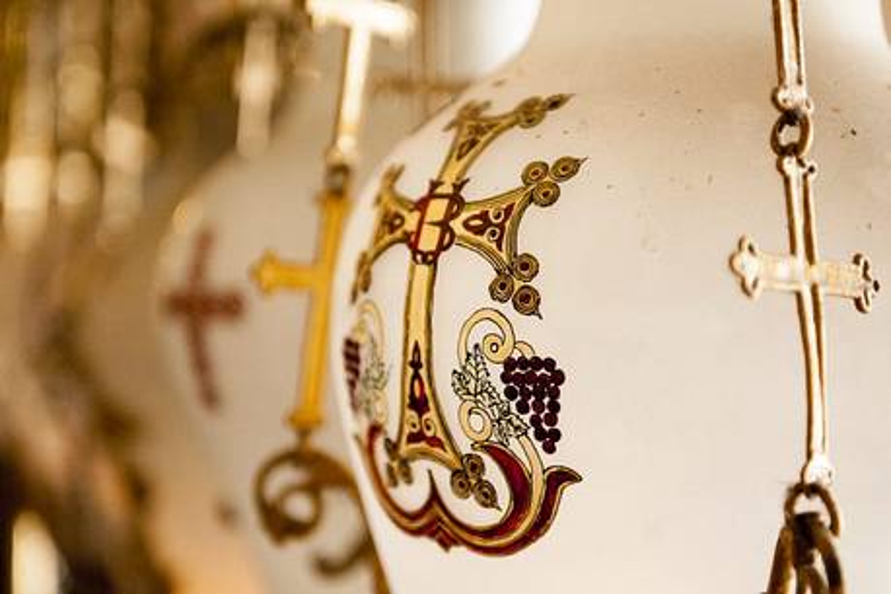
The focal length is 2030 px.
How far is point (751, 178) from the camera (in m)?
0.74
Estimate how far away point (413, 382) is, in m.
0.82
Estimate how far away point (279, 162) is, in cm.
125.2
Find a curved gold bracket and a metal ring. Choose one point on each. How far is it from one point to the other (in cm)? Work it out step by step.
Curved gold bracket: pixel (310, 493), depth ≈ 104.7 cm
Metal ring: pixel (821, 497), depth ≈ 71.0 cm
Difference in the image plane ≈ 20.4 cm
Depth difference = 104.7 - 71.0 = 33.7 cm
Total distance = √(difference in the image plane² + depth difference²) = √(20.4² + 33.7²) = 39.4 cm
